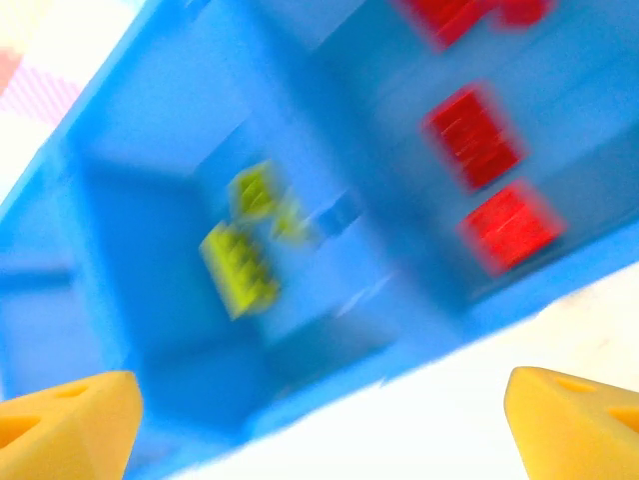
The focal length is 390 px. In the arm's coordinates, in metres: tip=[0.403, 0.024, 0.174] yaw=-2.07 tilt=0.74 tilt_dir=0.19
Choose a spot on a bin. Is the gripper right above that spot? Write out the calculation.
Bin: at (100, 130)
Where the gripper would land: (422, 339)
Gap right in the picture ≈ -0.209 m
Gap up in the picture ≈ 0.127 m
Picture right, in the arm's axes = (cos(yaw), sin(yaw)) = (cos(-2.07), sin(-2.07)) = (-0.479, -0.878)
Picture up, in the arm's axes = (-sin(yaw), cos(yaw)) = (0.878, -0.479)
Move = gap right * picture right + gap up * picture up = -0.209 * (-0.479, -0.878) + 0.127 * (0.878, -0.479) = (0.212, 0.123) m
New position = tip + move = (0.403, 0.024) + (0.212, 0.123) = (0.615, 0.147) m
Distance to move = sqrt(0.212^2 + 0.123^2) = 0.245 m
Lined up (within 0.02 m)? 0.245 >= 0.02, so no
